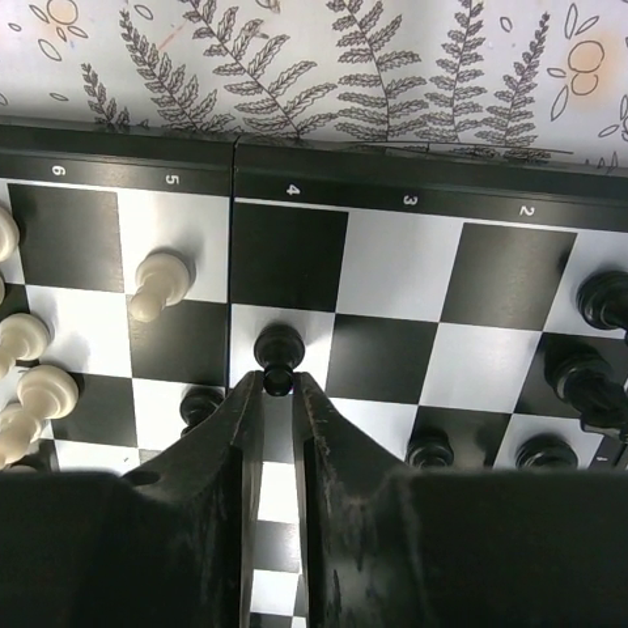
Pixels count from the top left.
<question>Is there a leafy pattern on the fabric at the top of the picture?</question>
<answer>Yes, the pale fabric is printed with fern-like leaves.</answer>
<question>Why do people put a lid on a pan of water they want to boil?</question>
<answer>The lid keeps heat and steam in, so the water boils sooner.</answer>
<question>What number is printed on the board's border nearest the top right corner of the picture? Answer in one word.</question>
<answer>Two</answer>
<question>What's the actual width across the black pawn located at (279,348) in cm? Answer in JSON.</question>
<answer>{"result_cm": 1.4}</answer>
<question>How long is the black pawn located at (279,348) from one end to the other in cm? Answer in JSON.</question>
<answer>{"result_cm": 2.3}</answer>
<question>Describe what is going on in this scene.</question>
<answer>A dark two-fingered gripper is reaching over a black-and-white chessboard, with its tips at a black piece. Light pieces stand on the left and more black ones on the right. The board rests by a pale cloth printed with plants.</answer>
